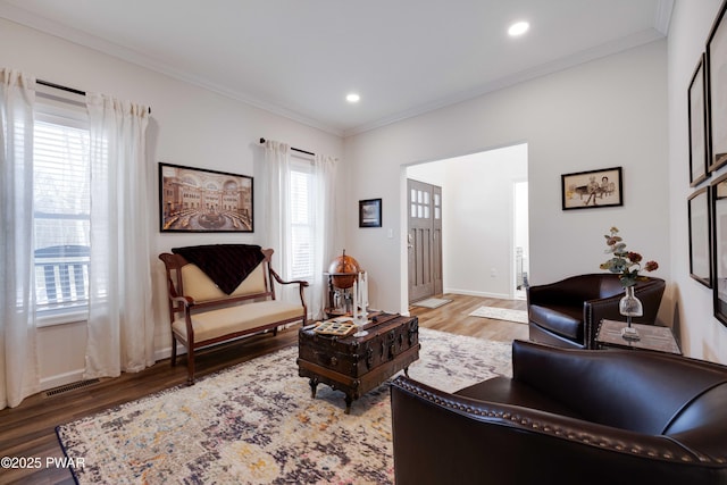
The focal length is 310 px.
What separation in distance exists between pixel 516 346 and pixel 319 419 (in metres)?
1.28

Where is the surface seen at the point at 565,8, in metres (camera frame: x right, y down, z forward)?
(1.54, -1.78, 2.38)

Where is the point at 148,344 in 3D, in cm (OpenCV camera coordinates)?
(-197, 93, 285)

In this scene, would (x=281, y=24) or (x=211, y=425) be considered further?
(x=281, y=24)

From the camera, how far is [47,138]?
245 cm

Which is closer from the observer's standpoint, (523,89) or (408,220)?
(523,89)

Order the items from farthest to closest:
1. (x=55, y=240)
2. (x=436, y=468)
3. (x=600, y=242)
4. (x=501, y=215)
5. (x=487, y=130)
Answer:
(x=501, y=215) > (x=487, y=130) > (x=600, y=242) > (x=55, y=240) > (x=436, y=468)

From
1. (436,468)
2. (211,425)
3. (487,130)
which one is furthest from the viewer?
(487,130)

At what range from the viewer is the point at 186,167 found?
320 cm

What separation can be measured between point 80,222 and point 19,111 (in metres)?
0.86

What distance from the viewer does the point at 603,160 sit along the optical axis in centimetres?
292

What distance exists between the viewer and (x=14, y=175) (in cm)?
224

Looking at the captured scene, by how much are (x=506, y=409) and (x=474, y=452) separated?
0.14 m

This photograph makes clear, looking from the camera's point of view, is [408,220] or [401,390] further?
[408,220]

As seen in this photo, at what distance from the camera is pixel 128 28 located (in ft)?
8.32

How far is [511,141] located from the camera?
3441mm

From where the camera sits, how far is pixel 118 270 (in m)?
2.69

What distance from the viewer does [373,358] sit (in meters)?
2.12

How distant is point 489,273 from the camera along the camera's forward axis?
5824 mm

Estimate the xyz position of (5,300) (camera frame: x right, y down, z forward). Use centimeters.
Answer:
(-253, 41, 220)

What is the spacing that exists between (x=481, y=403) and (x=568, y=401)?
2.54 feet

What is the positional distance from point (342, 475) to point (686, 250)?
250 centimetres

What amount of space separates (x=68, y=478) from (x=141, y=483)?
0.39 m
